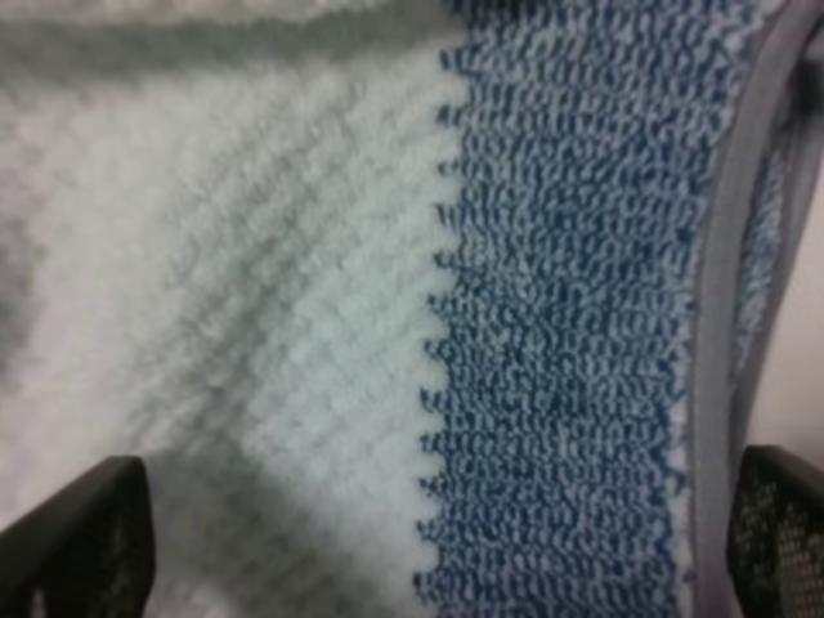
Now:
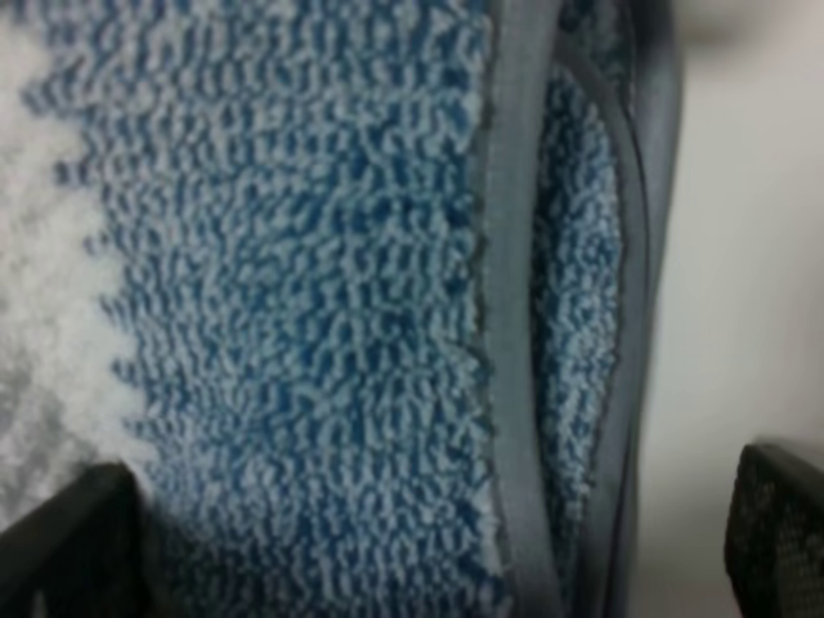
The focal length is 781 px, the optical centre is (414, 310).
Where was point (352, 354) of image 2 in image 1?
[608, 268]
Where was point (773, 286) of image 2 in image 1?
out of view
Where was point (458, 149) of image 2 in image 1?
[707, 143]
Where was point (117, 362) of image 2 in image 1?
[442, 254]
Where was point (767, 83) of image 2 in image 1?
out of view
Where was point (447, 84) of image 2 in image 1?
[710, 101]
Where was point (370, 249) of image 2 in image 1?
[636, 199]
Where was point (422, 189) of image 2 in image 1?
[677, 166]
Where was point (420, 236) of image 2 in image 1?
[669, 196]
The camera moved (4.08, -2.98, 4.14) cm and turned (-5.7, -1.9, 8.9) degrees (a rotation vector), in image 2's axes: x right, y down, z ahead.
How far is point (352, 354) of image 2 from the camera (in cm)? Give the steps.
In image 1: (608, 268)
Lens distortion: small
Corrected for the turn = (608, 268) rotated by (5.7, 1.9, -8.9) degrees = (623, 157)
Disparity in x = 623 - 352 = 271 px
Pixels from centre = 623 - 414 = 209 px
Depth = (focal length * move right - pixels from centre * move ahead) / disparity = (781 * 4.08 - 209 * 4.14) / 271 = (3186.48 - 865.26) / 271 = 2321.22 / 271 = 8.6 cm
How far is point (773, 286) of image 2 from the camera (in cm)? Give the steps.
In image 1: out of view, so can't triangulate
Depth by eye ~ 11.3 cm
